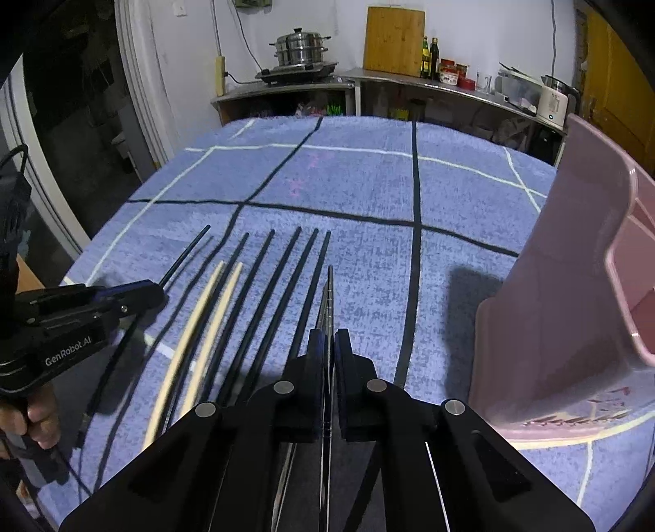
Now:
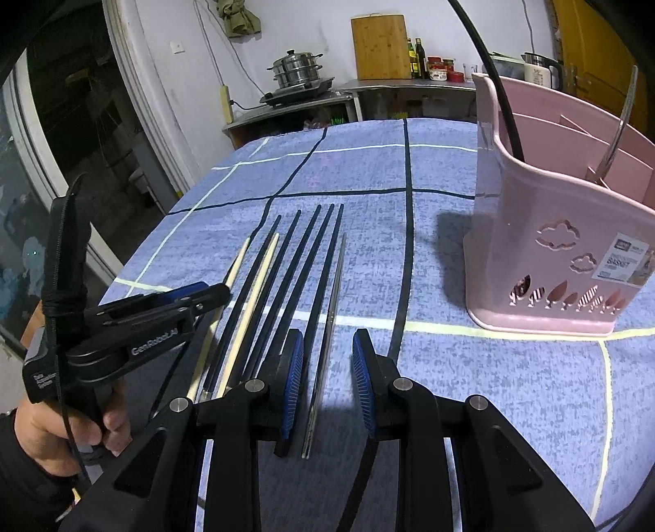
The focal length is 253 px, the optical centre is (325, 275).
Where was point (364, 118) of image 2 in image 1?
[363, 109]
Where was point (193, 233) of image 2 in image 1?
[146, 236]
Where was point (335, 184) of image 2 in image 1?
[322, 198]
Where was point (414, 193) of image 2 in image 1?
[424, 232]
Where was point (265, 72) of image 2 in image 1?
[267, 47]
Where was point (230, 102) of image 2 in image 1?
[224, 74]
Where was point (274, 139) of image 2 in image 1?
[260, 122]
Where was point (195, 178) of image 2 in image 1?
[175, 150]
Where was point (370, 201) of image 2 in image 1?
[366, 234]
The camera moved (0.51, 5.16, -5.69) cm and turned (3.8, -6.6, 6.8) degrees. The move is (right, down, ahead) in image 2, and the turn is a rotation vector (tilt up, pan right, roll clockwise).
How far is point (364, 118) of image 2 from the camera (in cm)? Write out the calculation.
In image 1: (363, 109)
Lens distortion: too large to triangulate
Depth by eye ≈ 107.2 cm
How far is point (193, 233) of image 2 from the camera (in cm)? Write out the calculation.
In image 1: (146, 236)
Lens distortion: too large to triangulate
Depth by eye ≈ 30.4 cm
